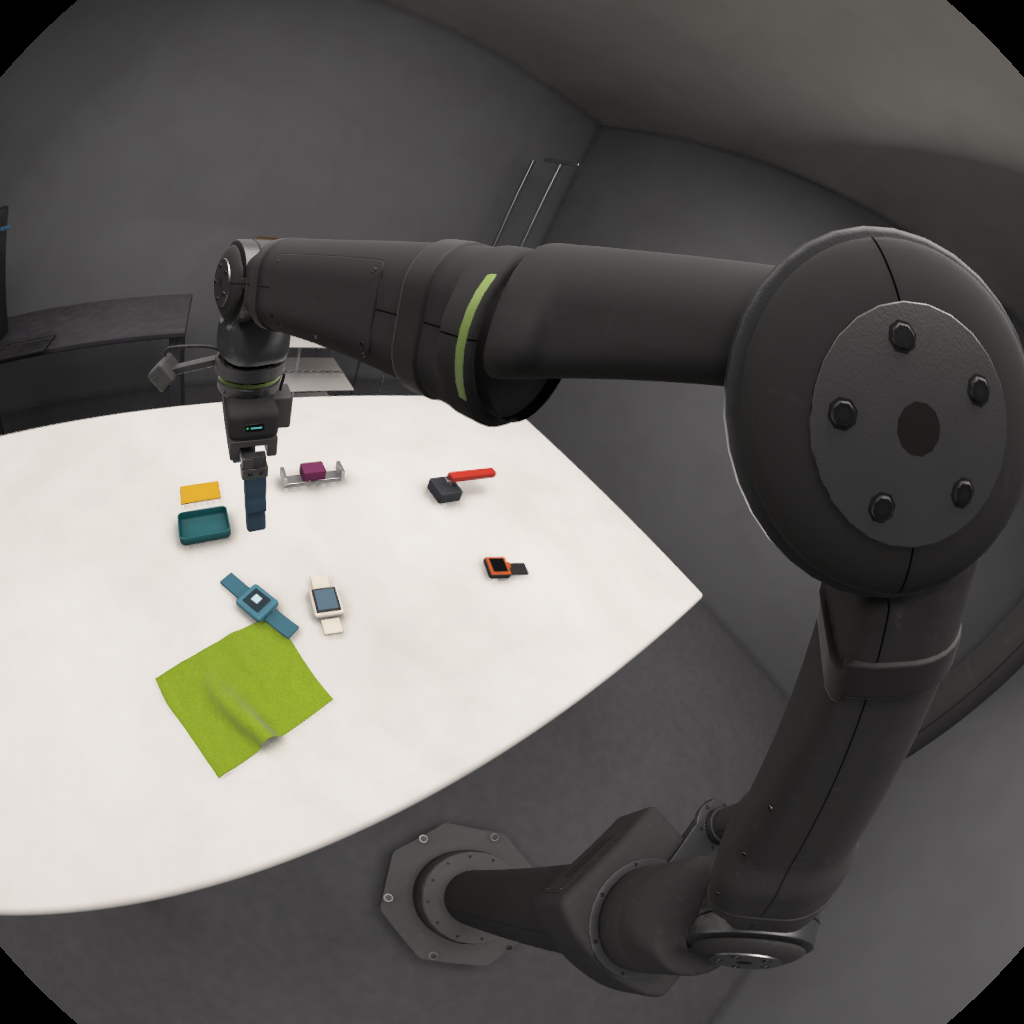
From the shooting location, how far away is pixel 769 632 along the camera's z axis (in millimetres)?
2033

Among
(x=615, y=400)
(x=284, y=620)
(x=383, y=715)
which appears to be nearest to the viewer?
(x=383, y=715)

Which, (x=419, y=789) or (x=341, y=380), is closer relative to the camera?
(x=419, y=789)

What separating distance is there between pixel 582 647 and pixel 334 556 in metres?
0.48

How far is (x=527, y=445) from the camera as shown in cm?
127.0

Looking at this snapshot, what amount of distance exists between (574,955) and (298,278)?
27.04 inches

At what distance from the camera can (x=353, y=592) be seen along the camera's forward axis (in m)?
0.62

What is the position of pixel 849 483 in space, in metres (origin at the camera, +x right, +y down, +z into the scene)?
(0.079, -0.007, 0.072)

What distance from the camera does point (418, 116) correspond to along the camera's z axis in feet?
5.10

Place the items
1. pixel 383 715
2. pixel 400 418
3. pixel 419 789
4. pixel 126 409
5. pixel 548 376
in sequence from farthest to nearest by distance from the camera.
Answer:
pixel 126 409, pixel 400 418, pixel 383 715, pixel 419 789, pixel 548 376

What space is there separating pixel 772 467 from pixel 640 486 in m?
2.63

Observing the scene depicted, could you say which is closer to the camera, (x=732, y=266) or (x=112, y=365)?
(x=732, y=266)

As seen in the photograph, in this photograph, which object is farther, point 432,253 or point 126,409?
point 126,409

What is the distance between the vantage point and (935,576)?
0.07 m

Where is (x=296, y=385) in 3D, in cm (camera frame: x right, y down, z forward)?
(-100.7, -59.1, 164.5)

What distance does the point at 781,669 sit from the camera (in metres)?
1.98

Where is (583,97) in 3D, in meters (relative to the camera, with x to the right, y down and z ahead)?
(0.495, -2.868, 1.712)

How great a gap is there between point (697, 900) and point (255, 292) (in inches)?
25.22

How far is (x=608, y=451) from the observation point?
8.957 ft

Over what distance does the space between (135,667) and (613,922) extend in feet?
2.18

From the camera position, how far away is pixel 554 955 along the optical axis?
26.69 inches

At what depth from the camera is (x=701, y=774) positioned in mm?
1377

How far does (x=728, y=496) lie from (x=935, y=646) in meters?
2.38
